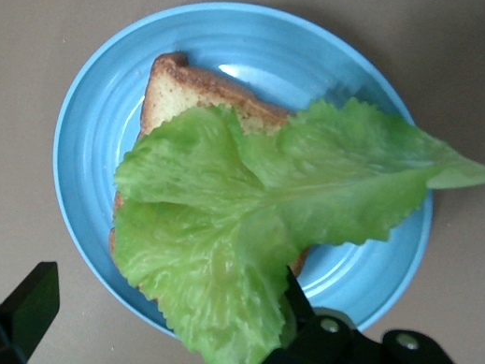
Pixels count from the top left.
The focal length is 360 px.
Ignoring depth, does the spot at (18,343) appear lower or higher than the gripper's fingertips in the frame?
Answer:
The spot at (18,343) is lower in the frame.
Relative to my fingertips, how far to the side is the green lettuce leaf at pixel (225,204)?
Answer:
Should be 2.3 cm to the right.
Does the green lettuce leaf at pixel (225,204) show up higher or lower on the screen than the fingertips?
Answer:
In the picture, the green lettuce leaf at pixel (225,204) appears higher than the fingertips.
